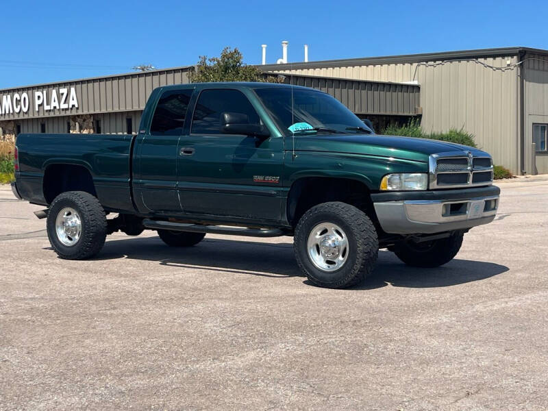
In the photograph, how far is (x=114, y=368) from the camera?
4.99 meters

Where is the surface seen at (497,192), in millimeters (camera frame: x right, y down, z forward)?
(2353, -133, 8414)

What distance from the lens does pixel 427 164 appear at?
7.38 metres

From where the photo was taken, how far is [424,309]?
6699 mm

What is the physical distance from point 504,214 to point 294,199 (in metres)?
8.41

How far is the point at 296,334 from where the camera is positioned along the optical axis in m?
5.82

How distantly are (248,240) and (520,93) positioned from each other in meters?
22.9

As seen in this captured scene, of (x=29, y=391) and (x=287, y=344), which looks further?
(x=287, y=344)

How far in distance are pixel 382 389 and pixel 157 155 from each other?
5076 mm

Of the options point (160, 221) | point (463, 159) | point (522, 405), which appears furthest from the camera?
point (160, 221)

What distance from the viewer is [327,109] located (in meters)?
8.81

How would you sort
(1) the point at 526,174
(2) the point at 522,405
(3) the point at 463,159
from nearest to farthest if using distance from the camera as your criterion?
(2) the point at 522,405
(3) the point at 463,159
(1) the point at 526,174

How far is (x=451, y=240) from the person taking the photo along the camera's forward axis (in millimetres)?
8859

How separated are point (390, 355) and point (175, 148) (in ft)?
14.2

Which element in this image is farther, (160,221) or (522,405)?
(160,221)

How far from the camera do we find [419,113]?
34562 millimetres

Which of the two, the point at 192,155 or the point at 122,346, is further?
the point at 192,155

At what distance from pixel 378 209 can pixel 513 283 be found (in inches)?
65.7

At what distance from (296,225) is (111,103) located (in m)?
23.8

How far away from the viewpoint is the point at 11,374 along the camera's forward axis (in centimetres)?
488

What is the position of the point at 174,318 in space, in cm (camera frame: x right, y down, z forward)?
(-79, 90, 636)

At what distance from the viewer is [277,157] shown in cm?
805

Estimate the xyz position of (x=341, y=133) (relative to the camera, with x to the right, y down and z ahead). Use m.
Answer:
(0.71, -0.76, 8.43)
